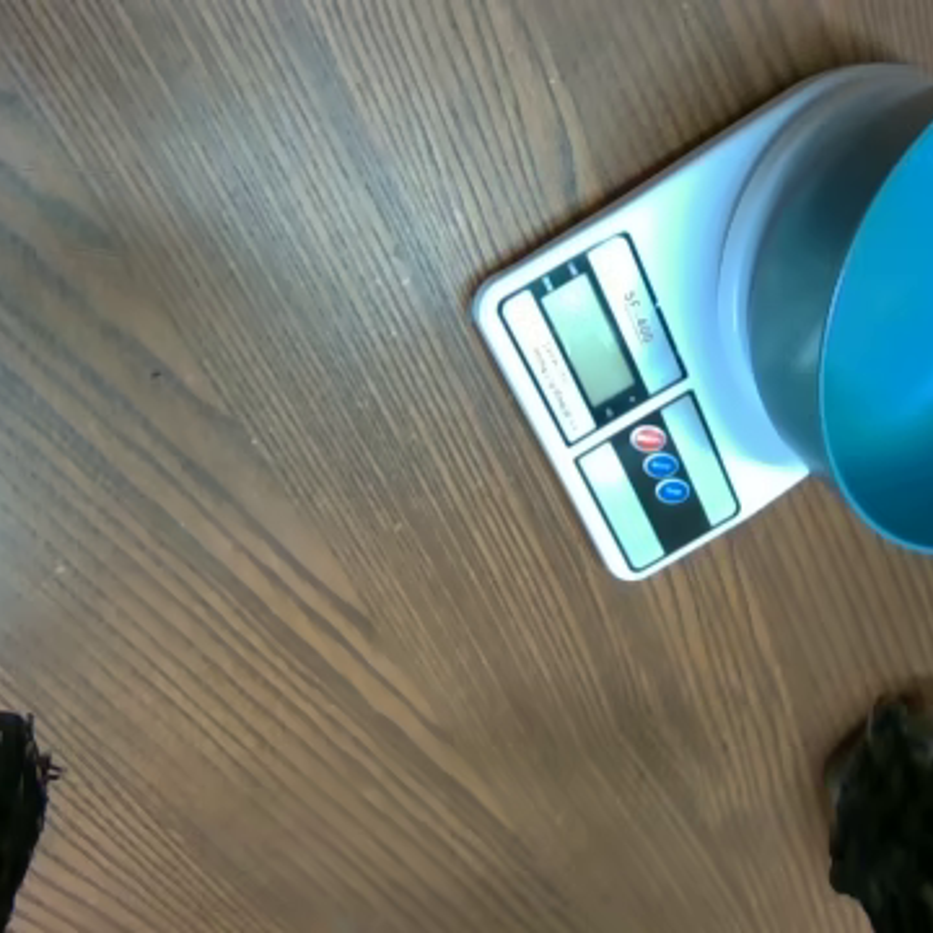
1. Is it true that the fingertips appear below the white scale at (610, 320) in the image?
yes
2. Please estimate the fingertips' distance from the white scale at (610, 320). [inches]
10in
